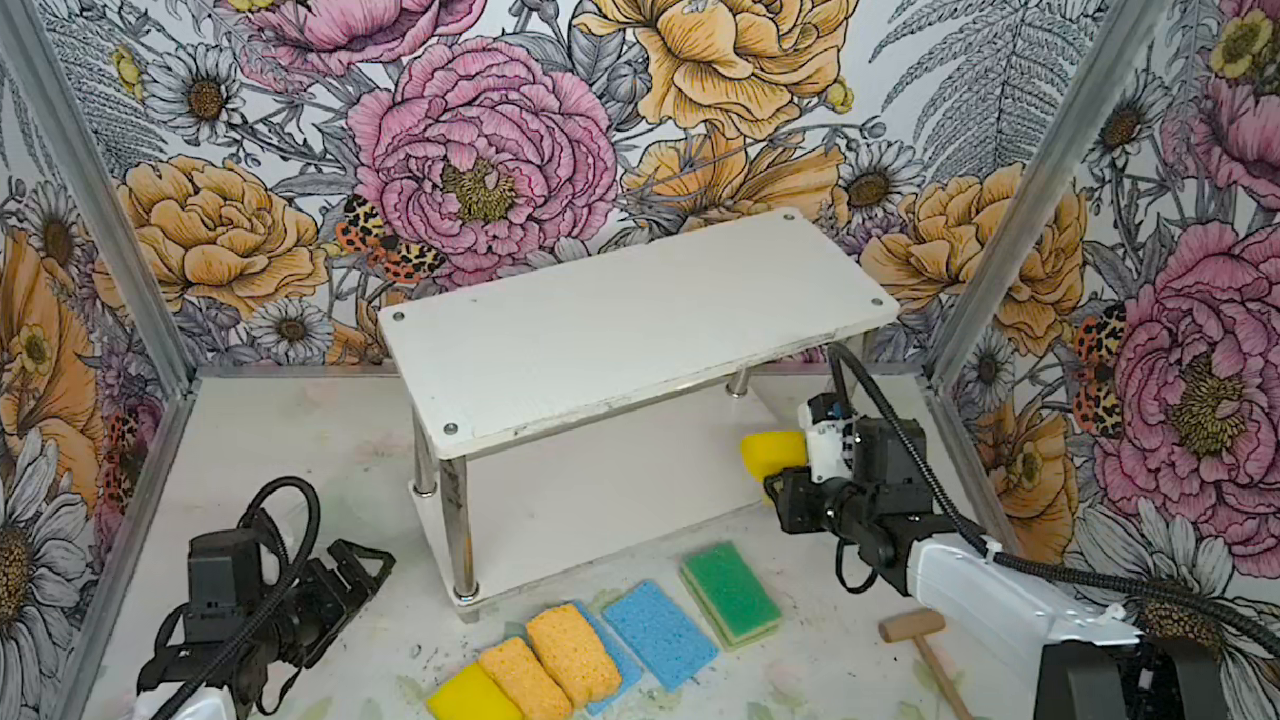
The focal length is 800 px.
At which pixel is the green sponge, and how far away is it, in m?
(743, 613), 0.936 m
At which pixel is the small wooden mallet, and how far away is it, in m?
(904, 625), 0.953 m
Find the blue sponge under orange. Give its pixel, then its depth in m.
(626, 661), 0.922 m
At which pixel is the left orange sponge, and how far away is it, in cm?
(540, 706), 87.2 cm
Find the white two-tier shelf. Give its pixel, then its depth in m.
(565, 419), 0.726 m
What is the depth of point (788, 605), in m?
0.989
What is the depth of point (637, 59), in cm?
93.2
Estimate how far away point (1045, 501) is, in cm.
105.0
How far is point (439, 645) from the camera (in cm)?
94.7
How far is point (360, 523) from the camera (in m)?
1.067
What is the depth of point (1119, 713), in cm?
45.8
